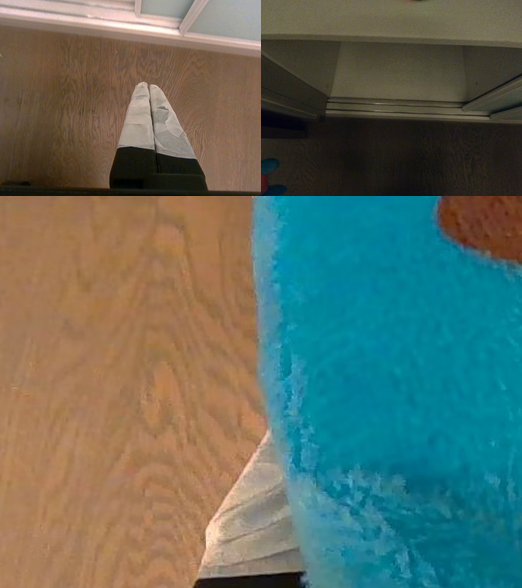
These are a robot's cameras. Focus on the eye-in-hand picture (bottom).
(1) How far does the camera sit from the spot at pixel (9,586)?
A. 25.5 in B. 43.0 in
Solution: A. 25.5 in
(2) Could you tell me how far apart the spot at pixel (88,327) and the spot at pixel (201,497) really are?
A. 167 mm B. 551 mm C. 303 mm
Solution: A. 167 mm
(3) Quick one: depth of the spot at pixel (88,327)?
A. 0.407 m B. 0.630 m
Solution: B. 0.630 m
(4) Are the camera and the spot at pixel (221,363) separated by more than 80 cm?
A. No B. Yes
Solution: A. No
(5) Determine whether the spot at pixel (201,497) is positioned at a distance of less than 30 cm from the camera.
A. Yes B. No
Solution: B. No
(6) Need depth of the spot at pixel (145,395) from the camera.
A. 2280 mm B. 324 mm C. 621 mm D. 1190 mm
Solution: C. 621 mm
